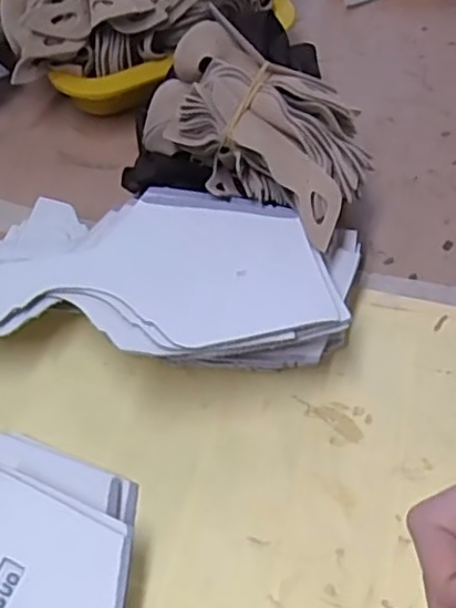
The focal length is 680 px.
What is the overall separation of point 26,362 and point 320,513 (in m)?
0.177

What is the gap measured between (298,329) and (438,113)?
0.792ft

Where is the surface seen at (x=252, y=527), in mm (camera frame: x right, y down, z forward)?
(12, 104, 338)

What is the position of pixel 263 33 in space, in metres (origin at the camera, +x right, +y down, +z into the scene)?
(0.025, -0.186, 0.451)

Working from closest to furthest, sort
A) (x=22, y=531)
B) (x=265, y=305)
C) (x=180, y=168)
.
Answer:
(x=22, y=531), (x=265, y=305), (x=180, y=168)

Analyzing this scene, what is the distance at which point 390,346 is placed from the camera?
38.8 centimetres

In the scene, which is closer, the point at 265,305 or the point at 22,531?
the point at 22,531

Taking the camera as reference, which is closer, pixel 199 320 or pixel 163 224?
pixel 199 320

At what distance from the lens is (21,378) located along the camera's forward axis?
38.6cm

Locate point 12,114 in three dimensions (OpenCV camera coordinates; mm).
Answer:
(-159, -140, 497)

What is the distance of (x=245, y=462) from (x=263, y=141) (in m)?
0.171

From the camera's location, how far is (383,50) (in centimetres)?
52.7

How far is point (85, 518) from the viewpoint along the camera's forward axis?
31.9 centimetres

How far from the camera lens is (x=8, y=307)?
36.6 centimetres

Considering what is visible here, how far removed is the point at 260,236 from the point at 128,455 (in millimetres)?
132

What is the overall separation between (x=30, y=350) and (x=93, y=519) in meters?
0.114

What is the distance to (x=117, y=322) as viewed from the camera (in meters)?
0.350

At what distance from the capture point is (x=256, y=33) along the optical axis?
45.0 centimetres

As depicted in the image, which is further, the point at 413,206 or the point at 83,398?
the point at 413,206

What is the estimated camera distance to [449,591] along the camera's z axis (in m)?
0.236

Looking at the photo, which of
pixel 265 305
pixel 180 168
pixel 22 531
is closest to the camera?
pixel 22 531

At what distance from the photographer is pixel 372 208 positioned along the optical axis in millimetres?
440
